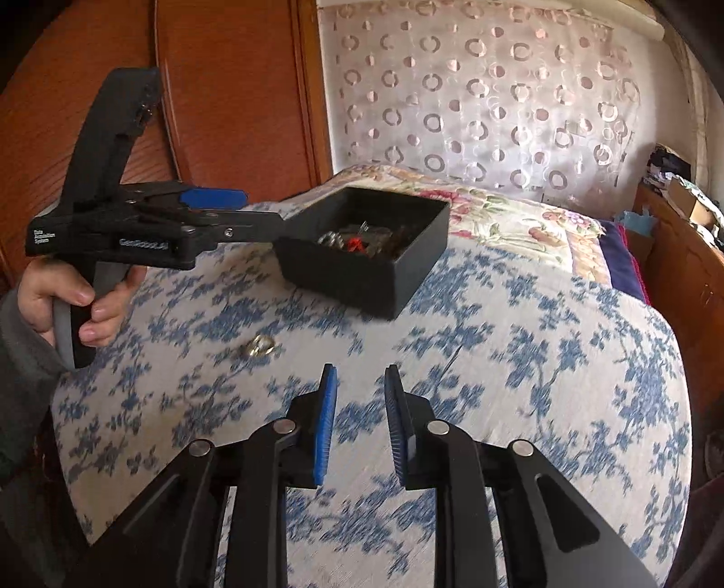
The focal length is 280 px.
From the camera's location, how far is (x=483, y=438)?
141 millimetres

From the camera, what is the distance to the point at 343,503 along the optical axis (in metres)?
0.122

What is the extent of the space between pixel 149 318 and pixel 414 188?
1.218m

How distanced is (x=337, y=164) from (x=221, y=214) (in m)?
2.423

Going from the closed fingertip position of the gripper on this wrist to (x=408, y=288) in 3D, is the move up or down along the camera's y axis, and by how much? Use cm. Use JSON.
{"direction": "up", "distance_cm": 4.9}

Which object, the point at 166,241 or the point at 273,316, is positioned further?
the point at 273,316

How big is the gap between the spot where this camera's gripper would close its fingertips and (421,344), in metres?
0.084

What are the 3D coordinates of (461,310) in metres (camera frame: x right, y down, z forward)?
(0.084, 0.004, 0.221)

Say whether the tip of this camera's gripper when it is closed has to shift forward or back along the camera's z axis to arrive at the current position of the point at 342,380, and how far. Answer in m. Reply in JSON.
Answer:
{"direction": "forward", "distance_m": 0.054}

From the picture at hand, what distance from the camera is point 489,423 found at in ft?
0.483

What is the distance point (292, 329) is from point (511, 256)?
23.8cm

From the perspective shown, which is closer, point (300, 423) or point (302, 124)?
point (300, 423)

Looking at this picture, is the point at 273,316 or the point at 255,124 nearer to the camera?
the point at 273,316

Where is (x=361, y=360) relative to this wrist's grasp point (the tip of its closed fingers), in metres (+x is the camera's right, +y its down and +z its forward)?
(0.000, 0.002, 0.066)

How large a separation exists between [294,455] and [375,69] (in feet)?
7.615

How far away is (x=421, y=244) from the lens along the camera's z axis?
0.214 meters

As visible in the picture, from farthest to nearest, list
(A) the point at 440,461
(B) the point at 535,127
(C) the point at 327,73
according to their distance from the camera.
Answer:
(C) the point at 327,73
(B) the point at 535,127
(A) the point at 440,461

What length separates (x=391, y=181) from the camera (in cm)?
127.1

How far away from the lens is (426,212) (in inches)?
10.63

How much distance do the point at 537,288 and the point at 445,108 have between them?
1.936 meters

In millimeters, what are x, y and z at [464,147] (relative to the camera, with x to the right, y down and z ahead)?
(743, -1128, 1669)

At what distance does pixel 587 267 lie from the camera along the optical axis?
0.705 meters

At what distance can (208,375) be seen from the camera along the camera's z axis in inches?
7.55

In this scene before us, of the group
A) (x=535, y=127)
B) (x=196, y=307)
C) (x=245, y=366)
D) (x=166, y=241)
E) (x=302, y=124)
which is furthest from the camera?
(x=535, y=127)

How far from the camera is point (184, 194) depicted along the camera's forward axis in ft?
0.587

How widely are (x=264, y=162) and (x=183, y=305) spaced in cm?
101.5

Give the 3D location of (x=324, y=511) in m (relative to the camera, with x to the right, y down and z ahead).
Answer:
(-0.020, 0.110, 0.119)
